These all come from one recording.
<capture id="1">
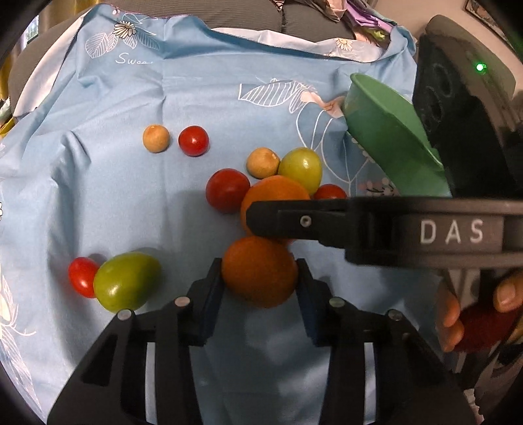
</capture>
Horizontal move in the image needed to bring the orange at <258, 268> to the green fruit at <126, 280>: left.
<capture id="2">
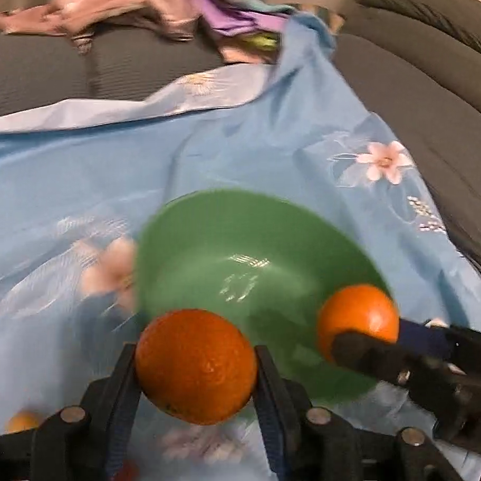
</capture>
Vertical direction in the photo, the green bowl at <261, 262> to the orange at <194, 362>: down.
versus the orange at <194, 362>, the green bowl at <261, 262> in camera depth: farther
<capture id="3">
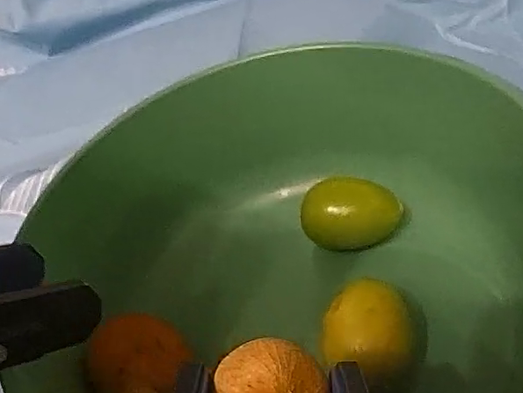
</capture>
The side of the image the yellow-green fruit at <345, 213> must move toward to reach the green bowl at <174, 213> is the left.
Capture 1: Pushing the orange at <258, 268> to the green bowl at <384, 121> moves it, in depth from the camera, farther
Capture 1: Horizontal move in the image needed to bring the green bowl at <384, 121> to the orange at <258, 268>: left.
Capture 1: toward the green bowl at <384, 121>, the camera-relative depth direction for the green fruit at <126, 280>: farther
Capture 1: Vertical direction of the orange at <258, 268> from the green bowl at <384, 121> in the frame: down
